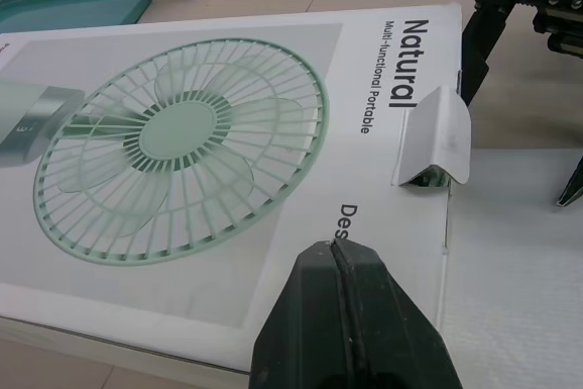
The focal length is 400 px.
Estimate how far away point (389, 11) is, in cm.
16.3
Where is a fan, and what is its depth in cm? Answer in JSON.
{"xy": [199, 138], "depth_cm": 14.3}
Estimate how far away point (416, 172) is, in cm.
11.5
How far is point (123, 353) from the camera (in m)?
0.116
